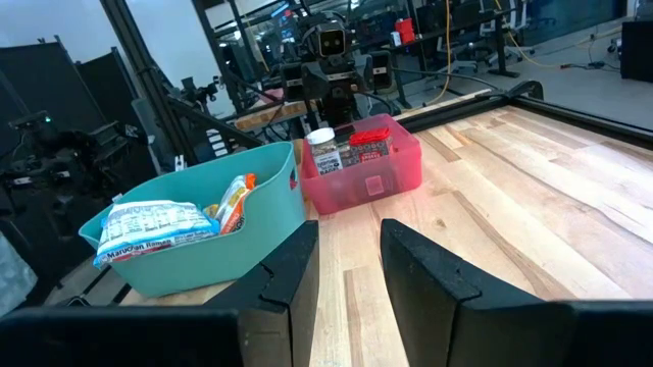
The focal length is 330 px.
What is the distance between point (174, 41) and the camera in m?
2.489

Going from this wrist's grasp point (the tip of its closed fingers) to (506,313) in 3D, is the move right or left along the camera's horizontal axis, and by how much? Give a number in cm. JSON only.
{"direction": "right", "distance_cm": 1.7}

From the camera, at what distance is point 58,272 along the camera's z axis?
8.228 feet

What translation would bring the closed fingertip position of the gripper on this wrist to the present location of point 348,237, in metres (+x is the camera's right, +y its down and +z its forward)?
(0.021, 0.054, 0.336)

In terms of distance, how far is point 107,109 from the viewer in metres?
3.223

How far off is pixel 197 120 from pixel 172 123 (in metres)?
0.053

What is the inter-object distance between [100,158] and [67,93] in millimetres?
2813

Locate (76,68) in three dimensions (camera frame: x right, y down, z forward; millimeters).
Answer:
(-2305, -1053, 3056)

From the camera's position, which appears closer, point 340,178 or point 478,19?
point 340,178

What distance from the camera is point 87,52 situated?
3225mm

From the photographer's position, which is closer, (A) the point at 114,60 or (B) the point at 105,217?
(B) the point at 105,217

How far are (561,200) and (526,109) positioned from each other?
36.2cm

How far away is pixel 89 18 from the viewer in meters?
3.159

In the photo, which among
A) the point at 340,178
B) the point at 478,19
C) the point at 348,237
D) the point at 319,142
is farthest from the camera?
the point at 478,19

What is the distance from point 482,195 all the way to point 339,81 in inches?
11.53

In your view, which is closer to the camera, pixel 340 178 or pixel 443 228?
pixel 443 228

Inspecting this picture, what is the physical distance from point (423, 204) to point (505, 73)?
468.2 centimetres

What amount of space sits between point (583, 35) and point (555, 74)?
1.366 metres

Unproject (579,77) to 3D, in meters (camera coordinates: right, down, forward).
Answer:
(2.647, -1.086, 3.429)

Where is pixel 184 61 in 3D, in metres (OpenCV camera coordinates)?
(-1.073, -0.921, 2.531)

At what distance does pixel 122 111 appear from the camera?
10.661 ft

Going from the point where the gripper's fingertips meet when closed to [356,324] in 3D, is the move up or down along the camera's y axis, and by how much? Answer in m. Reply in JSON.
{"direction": "down", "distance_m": 0.113}

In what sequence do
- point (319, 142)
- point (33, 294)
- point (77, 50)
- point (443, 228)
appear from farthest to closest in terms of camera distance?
point (77, 50) > point (33, 294) > point (319, 142) > point (443, 228)

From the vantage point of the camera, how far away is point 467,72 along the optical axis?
475.3 cm

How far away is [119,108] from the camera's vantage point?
3248mm

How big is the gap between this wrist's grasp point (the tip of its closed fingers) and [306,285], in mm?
38

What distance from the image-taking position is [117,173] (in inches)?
32.88
